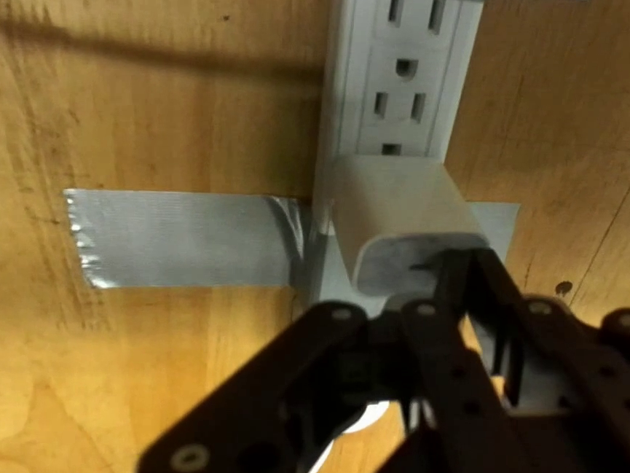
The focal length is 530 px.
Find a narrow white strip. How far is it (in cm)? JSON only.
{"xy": [396, 90], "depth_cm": 17.7}
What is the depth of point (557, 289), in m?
0.29
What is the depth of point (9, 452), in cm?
29.1
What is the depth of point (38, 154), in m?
0.20
